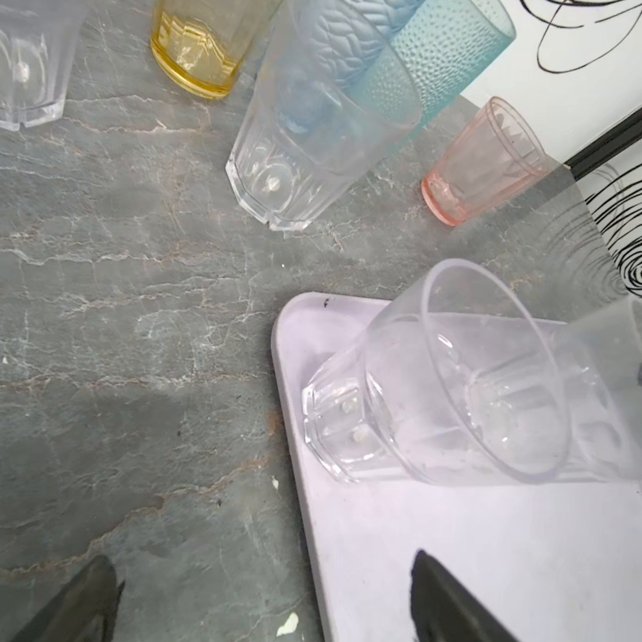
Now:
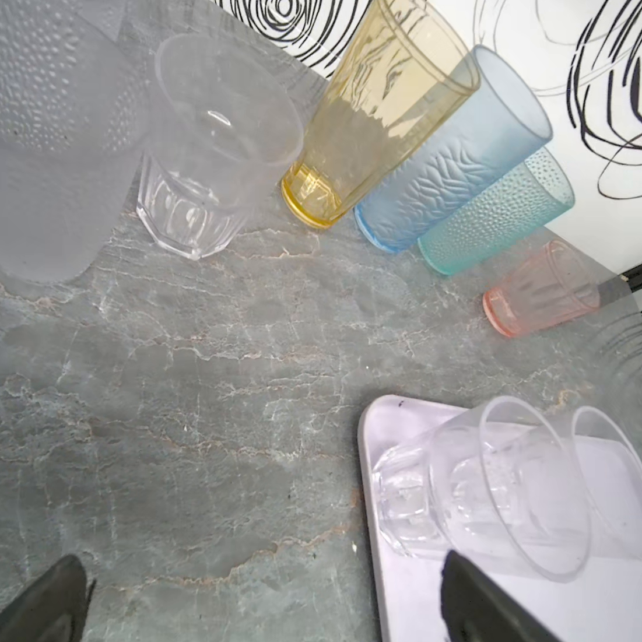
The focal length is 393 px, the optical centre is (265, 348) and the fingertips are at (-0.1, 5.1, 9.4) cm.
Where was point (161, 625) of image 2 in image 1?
out of view
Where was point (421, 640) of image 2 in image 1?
[366, 579]
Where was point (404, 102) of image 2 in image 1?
out of view
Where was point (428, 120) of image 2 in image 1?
out of view
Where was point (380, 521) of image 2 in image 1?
[311, 444]
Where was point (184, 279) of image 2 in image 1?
out of view
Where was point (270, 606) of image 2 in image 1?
[156, 579]
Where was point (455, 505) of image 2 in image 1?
[405, 414]
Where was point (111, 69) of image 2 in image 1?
out of view
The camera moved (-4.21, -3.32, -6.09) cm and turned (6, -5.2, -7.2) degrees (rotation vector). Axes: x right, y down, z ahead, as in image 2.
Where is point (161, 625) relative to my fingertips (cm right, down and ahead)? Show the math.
Same point in image 1: out of view, so can't triangulate
Depth by eye ≈ 17.9 cm
Right of the camera ≈ -4.7 cm
Down from the camera ≈ 11.8 cm
Offset = (right, down, depth) - fingertips = (-4.7, 11.8, 17.9) - (-0.1, 5.1, 9.4) = (-4.6, 6.7, 8.5) cm
Between the fingers? no
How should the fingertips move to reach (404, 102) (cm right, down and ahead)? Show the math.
Same point in image 1: out of view, so can't triangulate
Depth by eye ≈ 24.0 cm
Right of the camera ≈ 8.5 cm
Down from the camera ≈ -14.0 cm
Offset = (right, down, depth) - fingertips = (8.5, -14.0, 24.0) - (-0.1, 5.1, 9.4) = (8.6, -19.1, 14.6) cm
Between the fingers? no
